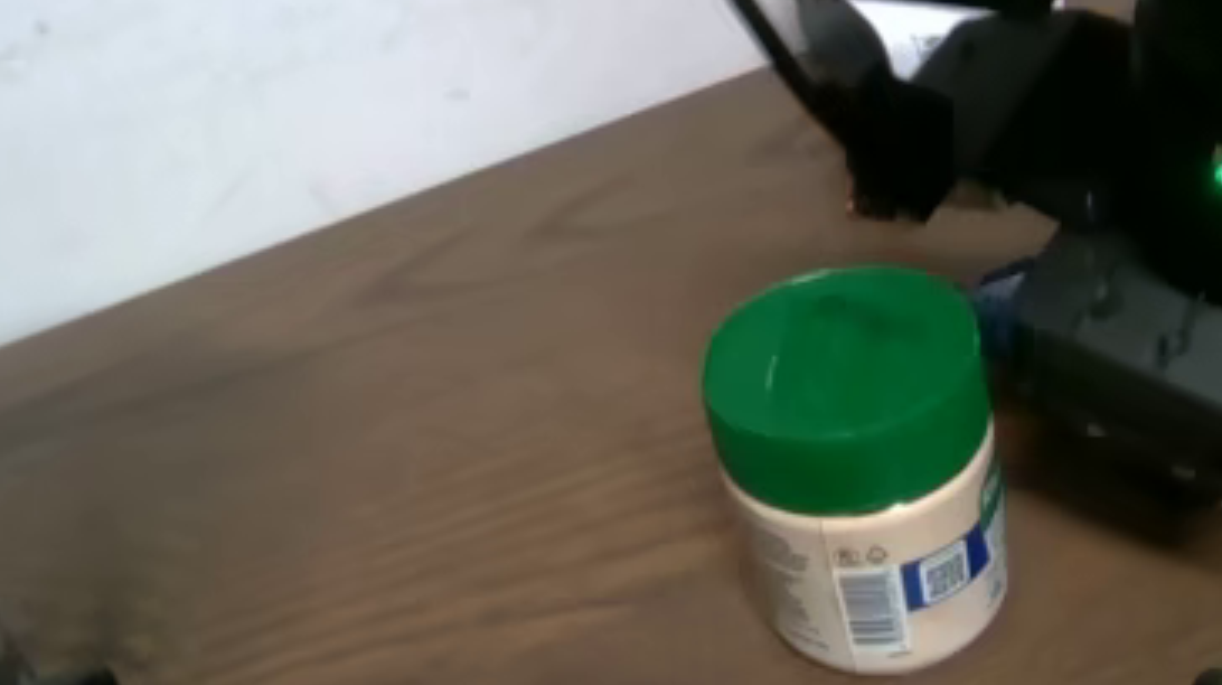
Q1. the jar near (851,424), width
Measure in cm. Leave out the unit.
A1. 6.0

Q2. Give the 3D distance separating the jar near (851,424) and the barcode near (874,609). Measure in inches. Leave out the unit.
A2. 2.1

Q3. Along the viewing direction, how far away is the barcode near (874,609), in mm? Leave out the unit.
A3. 260

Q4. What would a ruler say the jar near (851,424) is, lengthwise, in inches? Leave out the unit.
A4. 4.0

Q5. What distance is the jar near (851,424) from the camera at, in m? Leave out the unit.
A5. 0.236

